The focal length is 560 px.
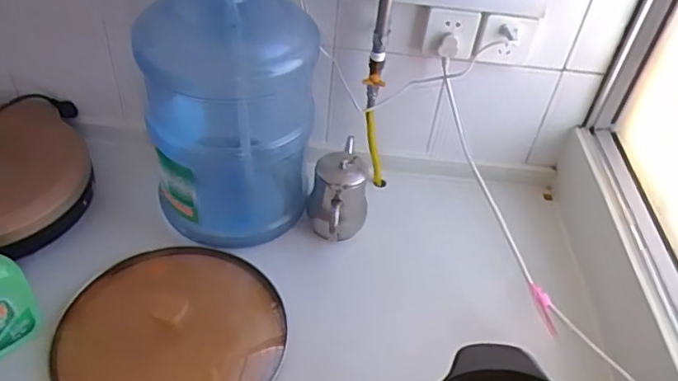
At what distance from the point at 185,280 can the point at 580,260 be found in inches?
30.55

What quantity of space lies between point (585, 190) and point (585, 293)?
0.222 m

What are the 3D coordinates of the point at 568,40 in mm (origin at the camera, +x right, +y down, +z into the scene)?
(388, -253, 950)

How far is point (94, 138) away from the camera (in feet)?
3.622

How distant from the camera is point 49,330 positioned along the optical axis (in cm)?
78.7

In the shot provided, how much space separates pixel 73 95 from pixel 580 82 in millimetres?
965

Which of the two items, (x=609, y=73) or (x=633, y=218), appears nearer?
(x=609, y=73)

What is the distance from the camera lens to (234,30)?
0.722 meters

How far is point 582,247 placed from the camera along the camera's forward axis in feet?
3.734

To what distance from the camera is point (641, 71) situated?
0.942 m

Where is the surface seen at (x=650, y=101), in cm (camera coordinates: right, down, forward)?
(53.6, -15.3, 96.8)

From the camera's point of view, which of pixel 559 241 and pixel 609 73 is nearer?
pixel 609 73

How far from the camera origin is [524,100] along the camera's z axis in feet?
3.322

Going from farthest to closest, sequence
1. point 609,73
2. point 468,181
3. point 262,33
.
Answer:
point 468,181 → point 609,73 → point 262,33

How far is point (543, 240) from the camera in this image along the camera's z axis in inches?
45.44

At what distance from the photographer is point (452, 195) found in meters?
1.088

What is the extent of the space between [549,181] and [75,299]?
34.38 inches

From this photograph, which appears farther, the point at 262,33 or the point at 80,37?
the point at 80,37

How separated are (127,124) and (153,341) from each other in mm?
430

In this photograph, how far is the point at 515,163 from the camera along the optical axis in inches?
43.27

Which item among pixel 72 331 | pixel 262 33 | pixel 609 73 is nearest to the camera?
pixel 262 33

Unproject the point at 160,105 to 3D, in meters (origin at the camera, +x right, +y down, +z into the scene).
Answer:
(-0.241, -0.114, 0.759)

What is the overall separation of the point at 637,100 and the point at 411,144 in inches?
15.54
